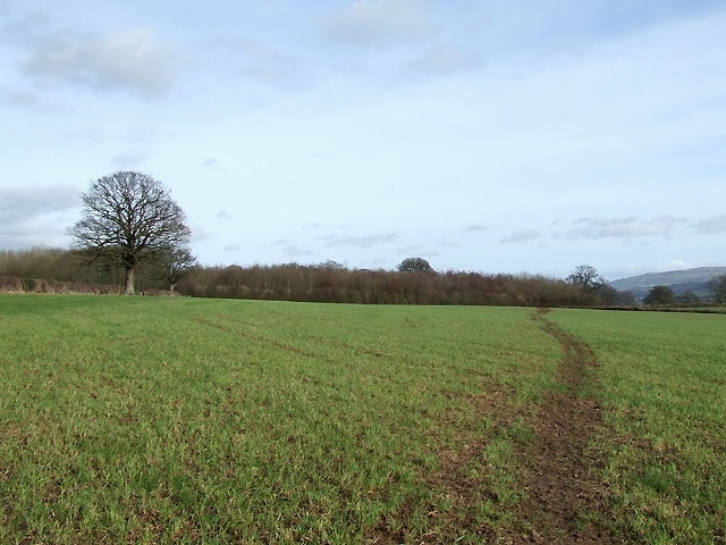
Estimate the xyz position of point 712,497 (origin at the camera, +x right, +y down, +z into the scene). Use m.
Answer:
(4.52, 2.91, 6.32)

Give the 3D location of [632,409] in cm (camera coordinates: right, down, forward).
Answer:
(611, 310, 1109)

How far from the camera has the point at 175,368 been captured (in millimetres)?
13297

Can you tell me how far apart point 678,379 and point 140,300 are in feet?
127

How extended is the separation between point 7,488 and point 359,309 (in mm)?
39782

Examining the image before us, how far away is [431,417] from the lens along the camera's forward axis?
9.89 m

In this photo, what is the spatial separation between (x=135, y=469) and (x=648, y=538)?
6327mm

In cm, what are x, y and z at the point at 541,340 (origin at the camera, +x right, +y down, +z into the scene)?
(937, 354, 2566)

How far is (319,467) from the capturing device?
22.9ft

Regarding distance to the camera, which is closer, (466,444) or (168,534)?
(168,534)

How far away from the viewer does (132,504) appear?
223 inches

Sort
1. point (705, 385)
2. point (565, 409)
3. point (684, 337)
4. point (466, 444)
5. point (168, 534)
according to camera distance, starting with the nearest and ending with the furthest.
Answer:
1. point (168, 534)
2. point (466, 444)
3. point (565, 409)
4. point (705, 385)
5. point (684, 337)

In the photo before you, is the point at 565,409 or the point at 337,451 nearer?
the point at 337,451

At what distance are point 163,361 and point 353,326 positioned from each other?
14499mm

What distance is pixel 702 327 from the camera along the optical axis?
39.6 meters

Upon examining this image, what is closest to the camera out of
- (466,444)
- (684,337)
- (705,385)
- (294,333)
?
(466,444)

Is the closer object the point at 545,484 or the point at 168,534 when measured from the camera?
the point at 168,534

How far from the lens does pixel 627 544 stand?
17.3 ft

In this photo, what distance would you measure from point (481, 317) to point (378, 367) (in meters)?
27.6

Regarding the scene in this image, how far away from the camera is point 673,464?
7488mm

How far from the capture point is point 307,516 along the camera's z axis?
5.56m

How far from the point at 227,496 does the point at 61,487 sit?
205 cm

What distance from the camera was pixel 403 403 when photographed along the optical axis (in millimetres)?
10859
